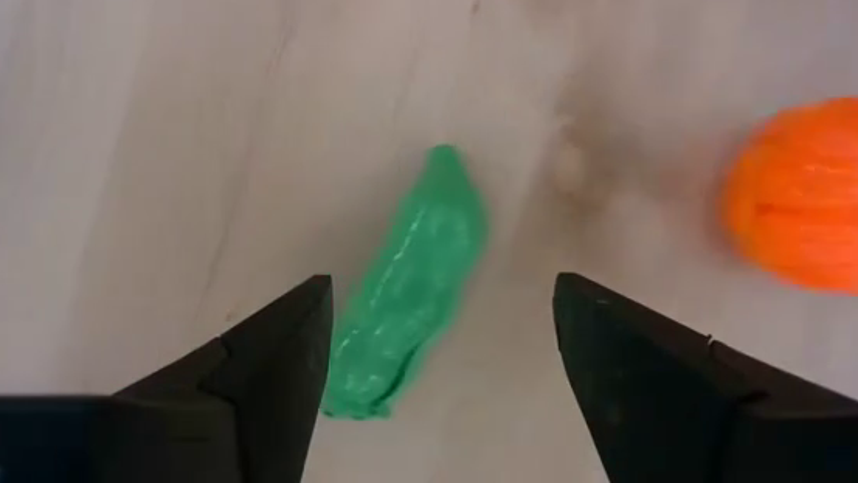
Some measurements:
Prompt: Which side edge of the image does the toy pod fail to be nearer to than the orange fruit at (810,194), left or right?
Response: right

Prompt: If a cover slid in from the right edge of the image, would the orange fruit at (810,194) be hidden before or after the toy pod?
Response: before

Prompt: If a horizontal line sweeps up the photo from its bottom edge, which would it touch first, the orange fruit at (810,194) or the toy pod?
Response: the toy pod

